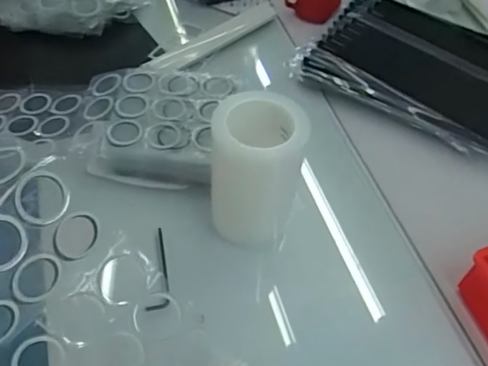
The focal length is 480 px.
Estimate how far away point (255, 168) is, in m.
0.595
